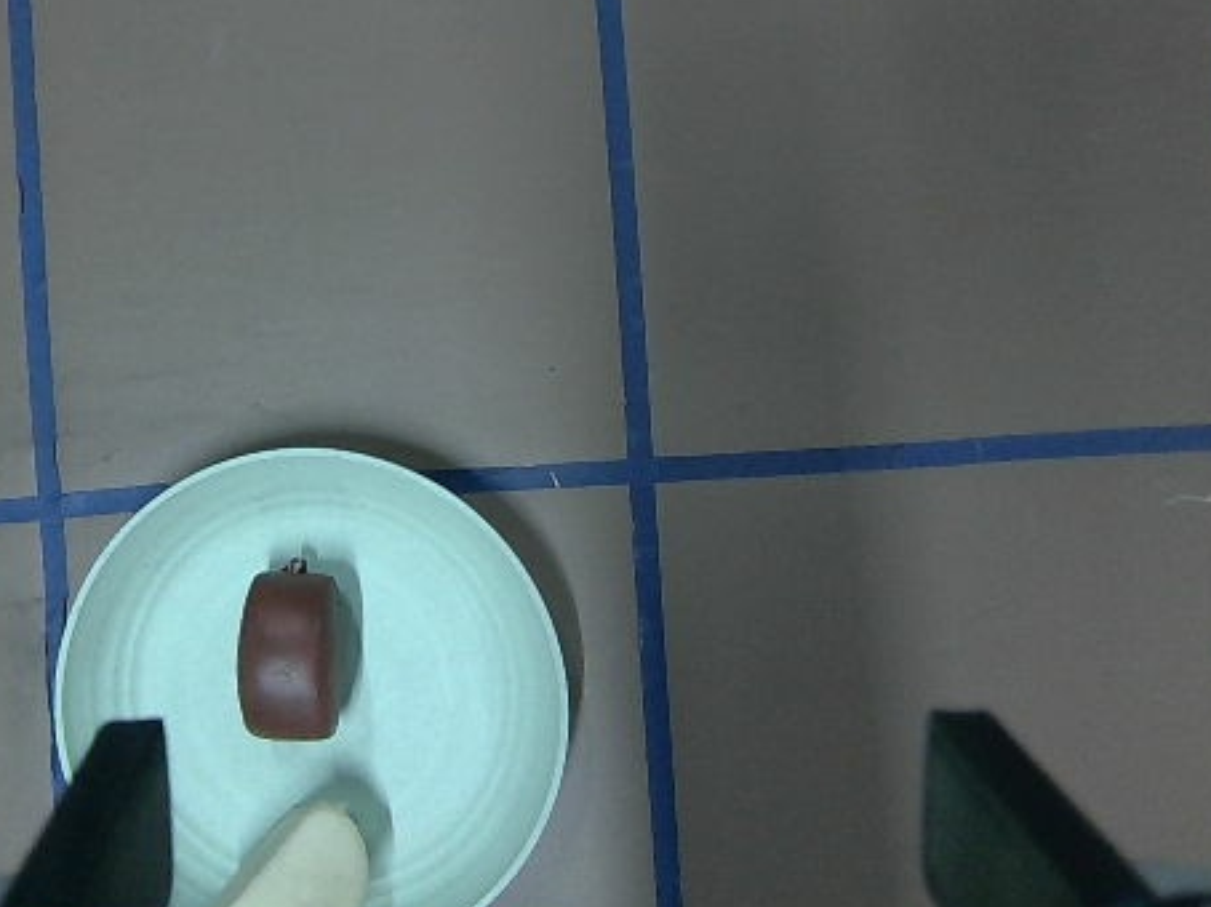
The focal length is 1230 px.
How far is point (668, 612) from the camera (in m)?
0.493
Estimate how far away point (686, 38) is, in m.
0.498
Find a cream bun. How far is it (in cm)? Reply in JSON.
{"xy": [297, 884], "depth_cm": 46.0}
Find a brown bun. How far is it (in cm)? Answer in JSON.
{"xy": [292, 652], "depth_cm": 46.2}
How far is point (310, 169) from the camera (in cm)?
50.9
